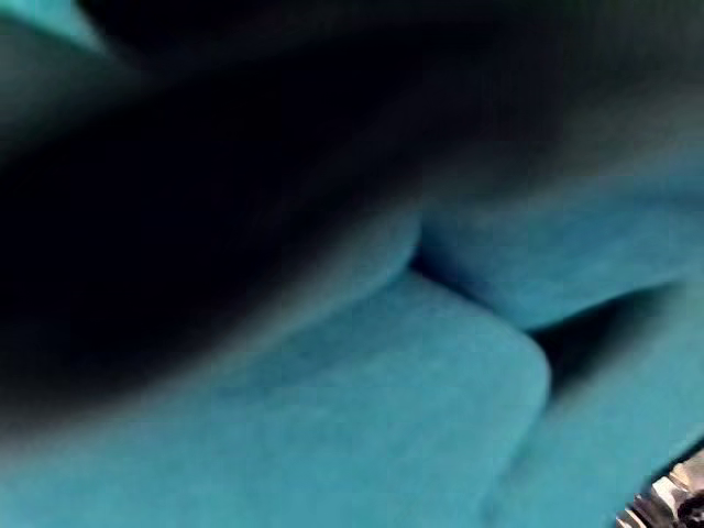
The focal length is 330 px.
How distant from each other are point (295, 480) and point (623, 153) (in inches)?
3.38

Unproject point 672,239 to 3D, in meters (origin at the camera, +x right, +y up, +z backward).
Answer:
(0.056, 0.006, -0.059)

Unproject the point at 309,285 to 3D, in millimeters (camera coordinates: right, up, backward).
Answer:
(-8, -2, -53)

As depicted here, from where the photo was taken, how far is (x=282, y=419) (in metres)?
0.064

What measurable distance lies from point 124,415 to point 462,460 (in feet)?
0.212

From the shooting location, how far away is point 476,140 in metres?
0.052

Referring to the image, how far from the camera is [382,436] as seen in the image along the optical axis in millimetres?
61

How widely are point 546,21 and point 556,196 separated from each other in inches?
1.07

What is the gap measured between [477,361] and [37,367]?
0.258 feet

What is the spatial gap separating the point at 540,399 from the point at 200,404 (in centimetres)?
7.0

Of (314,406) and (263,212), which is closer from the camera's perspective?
(263,212)

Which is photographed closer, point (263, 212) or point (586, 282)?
point (263, 212)

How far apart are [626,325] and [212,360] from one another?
86mm

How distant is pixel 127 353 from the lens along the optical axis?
5.5 centimetres

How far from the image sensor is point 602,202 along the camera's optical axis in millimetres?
65

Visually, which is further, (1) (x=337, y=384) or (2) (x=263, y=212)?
(1) (x=337, y=384)

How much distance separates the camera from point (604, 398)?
2.78 inches

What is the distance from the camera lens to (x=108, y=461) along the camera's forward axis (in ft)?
0.201

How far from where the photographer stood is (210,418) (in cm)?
6.7

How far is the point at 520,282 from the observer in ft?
0.222

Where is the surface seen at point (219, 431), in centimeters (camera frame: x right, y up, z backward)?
(-2.9, -3.2, -6.7)
